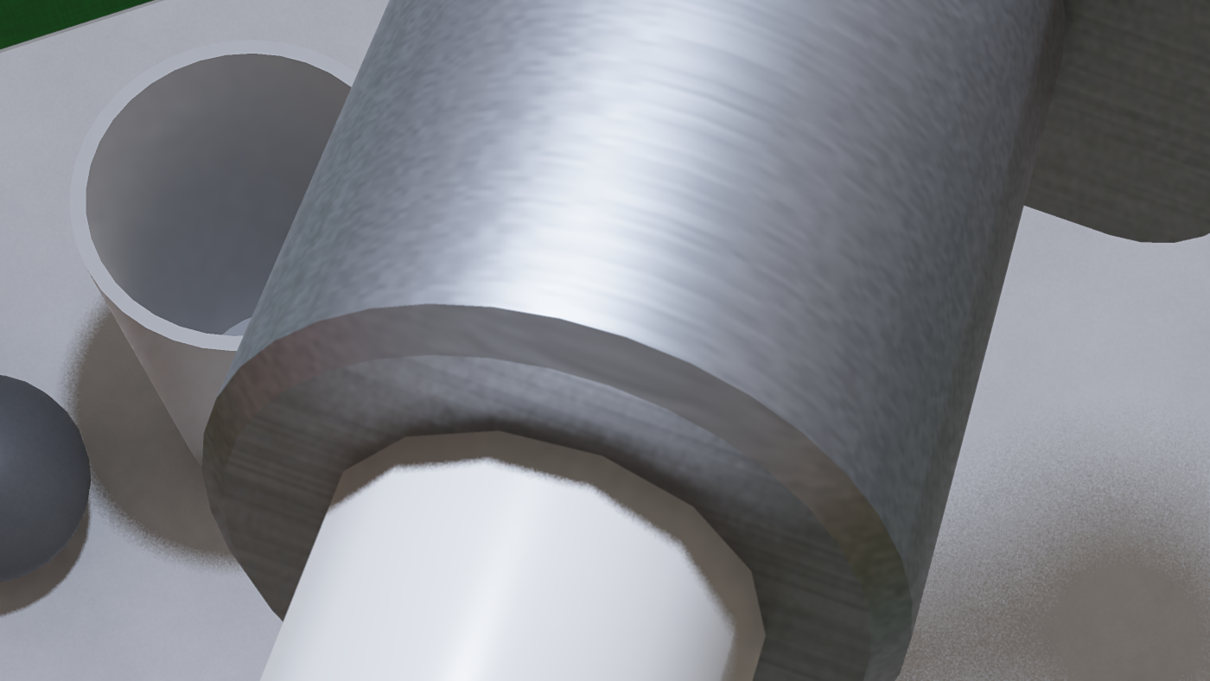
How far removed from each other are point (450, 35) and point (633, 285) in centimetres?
3.8

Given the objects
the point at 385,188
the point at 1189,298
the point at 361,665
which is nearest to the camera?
the point at 361,665

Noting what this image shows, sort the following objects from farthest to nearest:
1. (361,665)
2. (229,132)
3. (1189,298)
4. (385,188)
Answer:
1. (1189,298)
2. (229,132)
3. (385,188)
4. (361,665)

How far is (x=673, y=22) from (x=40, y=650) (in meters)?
0.453

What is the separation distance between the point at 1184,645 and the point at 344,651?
0.474 m

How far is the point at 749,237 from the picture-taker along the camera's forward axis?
30.3cm

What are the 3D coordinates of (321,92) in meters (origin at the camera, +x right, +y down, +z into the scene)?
(-0.055, -0.048, 0.692)

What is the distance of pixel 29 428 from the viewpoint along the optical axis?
2.360 ft

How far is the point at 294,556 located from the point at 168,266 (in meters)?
0.412

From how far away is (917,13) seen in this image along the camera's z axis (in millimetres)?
326

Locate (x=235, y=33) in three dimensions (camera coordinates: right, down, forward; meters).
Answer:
(-0.083, -0.069, 0.801)

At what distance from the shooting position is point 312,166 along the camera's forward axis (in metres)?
0.717

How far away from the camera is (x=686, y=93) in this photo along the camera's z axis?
31.0 centimetres

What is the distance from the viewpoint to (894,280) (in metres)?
0.311

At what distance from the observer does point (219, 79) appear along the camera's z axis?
692 mm

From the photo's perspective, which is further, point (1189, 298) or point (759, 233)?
point (1189, 298)

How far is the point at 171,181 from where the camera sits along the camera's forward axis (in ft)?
2.334

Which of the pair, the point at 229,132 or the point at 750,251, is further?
the point at 229,132

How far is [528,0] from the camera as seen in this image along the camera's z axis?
1.050ft

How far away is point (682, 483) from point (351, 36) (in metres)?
0.511

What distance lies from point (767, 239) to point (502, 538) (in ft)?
0.113

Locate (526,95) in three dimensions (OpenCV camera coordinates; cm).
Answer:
(-0.7, -2.1, 31.1)

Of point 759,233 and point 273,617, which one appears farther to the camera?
point 273,617
